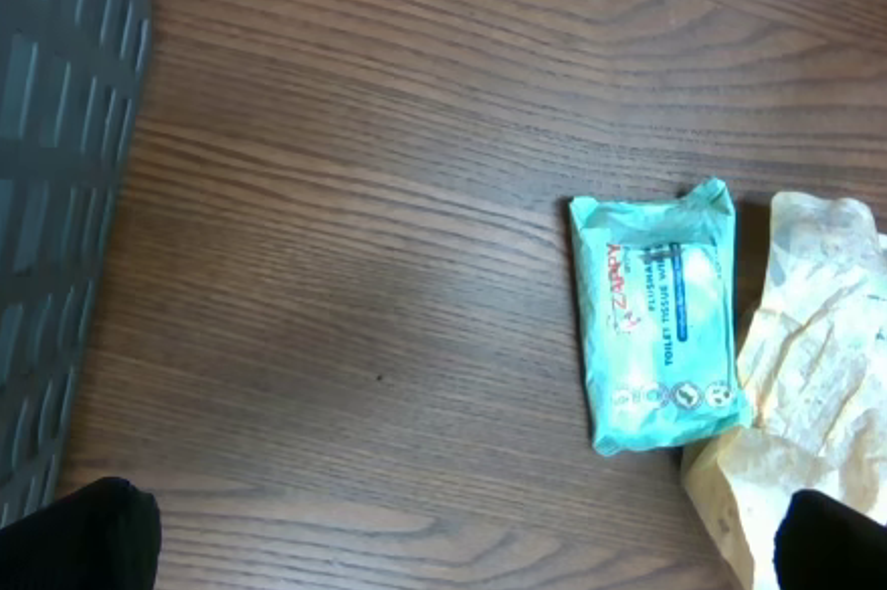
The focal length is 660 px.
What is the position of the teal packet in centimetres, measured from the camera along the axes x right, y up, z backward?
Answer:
(8.9, 1.9, -30.6)
